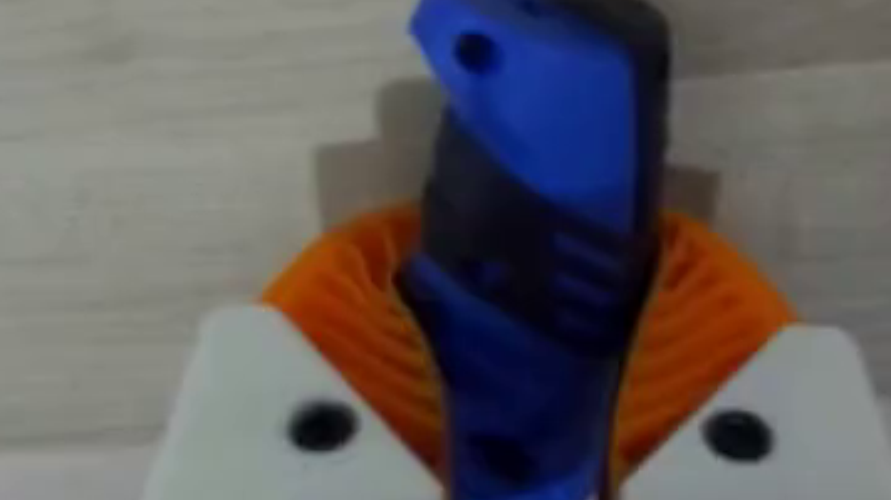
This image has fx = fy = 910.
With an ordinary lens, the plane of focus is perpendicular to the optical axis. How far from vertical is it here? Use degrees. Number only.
54
